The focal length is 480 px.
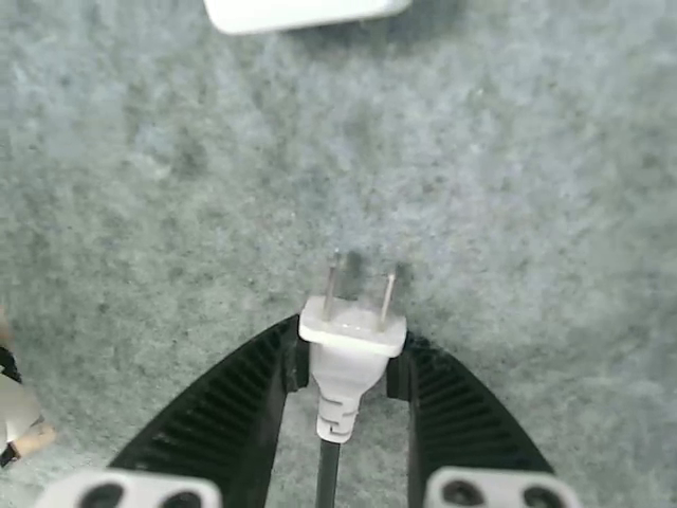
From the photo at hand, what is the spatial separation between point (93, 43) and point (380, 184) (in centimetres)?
7.6

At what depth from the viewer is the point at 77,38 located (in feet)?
0.379

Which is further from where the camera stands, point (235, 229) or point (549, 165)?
point (235, 229)

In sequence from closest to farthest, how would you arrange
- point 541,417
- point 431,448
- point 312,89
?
point 431,448 < point 312,89 < point 541,417

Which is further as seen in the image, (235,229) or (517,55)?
(235,229)

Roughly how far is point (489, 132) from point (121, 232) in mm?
104

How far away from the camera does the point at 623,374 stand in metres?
0.125

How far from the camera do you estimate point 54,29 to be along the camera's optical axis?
11.6 centimetres

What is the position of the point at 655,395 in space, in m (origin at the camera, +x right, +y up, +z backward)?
(0.084, -0.038, -0.126)

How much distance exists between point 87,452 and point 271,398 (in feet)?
0.438

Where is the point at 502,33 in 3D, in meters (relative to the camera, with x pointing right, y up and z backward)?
(0.033, 0.043, -0.096)

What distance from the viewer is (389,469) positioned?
0.160 m

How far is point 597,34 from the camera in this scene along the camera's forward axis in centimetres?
9.3

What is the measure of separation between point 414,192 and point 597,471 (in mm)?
102

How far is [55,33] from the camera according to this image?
11.6 cm

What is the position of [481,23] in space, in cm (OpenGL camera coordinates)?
(2.9, 4.5, -9.6)

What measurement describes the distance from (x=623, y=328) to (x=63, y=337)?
17.1cm

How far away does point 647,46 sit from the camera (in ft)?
0.301

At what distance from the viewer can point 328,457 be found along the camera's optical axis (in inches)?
5.84

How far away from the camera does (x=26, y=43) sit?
4.67 inches

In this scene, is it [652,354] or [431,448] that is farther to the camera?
[652,354]

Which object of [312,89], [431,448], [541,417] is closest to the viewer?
[431,448]

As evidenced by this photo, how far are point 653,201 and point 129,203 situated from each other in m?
0.130
